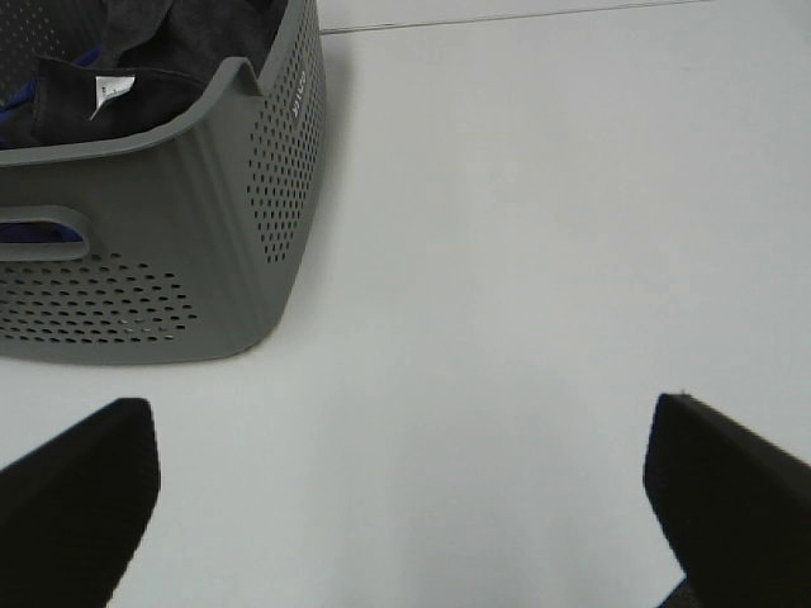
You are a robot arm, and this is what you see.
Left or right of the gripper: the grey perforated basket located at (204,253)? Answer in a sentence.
The side of the gripper that the grey perforated basket located at (204,253) is on is the left.

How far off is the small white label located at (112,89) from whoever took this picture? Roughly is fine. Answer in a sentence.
The depth of the small white label located at (112,89) is 435 millimetres.

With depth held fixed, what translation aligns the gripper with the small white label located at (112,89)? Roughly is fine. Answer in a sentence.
Relative to where the gripper currently aims, the small white label located at (112,89) lies 196 millimetres left and 39 millimetres up.

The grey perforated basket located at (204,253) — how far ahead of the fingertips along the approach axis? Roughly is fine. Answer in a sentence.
Along the gripper's pointing direction, the grey perforated basket located at (204,253) lies ahead of the fingertips by 222 millimetres.

